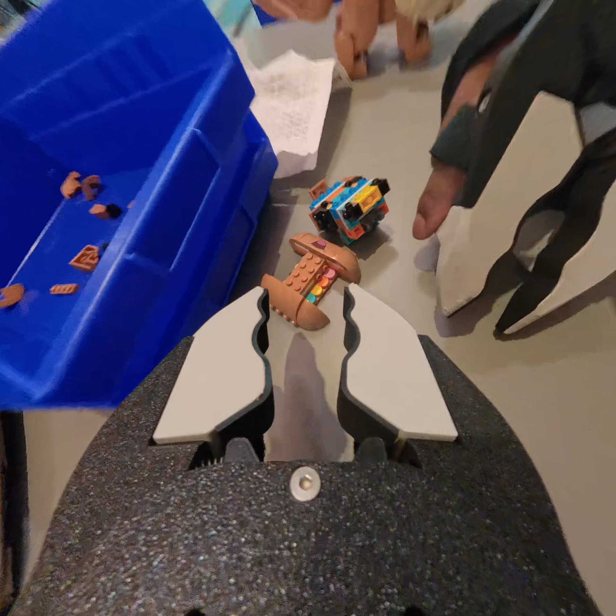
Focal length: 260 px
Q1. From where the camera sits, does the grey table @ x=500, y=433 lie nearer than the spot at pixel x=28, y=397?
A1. yes

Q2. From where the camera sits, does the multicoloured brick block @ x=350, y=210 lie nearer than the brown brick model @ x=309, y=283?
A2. yes

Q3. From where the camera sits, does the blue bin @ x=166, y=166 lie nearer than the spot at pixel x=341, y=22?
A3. yes

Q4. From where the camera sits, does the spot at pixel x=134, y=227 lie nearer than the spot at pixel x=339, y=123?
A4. yes

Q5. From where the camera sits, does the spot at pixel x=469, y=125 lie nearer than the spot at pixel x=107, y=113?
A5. yes

